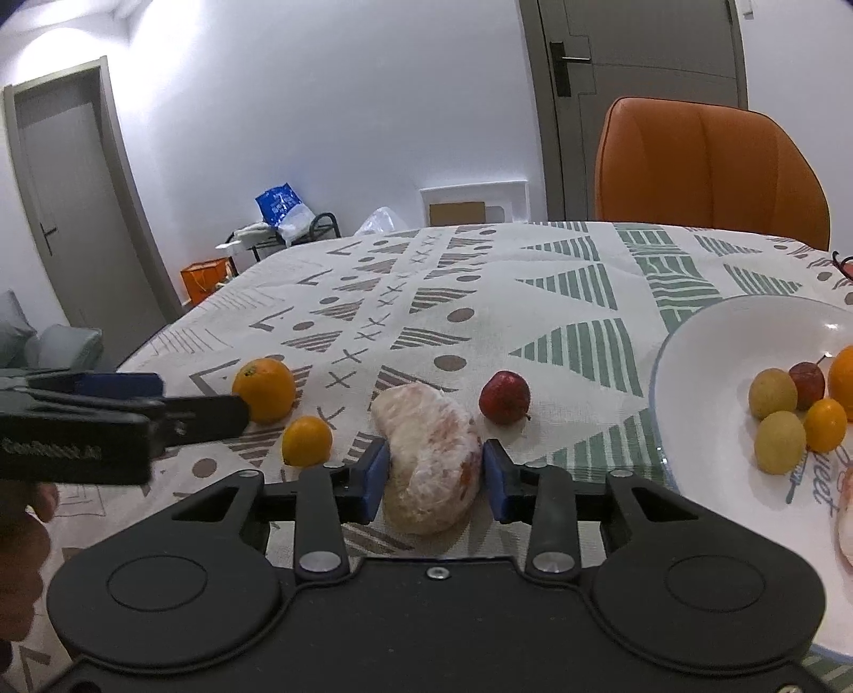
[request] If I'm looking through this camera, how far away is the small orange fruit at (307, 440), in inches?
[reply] Approx. 7.0 in.
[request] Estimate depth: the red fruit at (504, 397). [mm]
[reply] Approx. 180 mm.
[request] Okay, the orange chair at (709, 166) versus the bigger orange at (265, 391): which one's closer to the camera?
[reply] The bigger orange.
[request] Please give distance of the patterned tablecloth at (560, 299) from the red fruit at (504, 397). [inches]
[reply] Approx. 4.6 in.
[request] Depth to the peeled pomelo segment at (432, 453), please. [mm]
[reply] Approx. 133 mm.
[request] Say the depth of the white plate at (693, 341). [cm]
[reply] Approx. 15.9 cm.
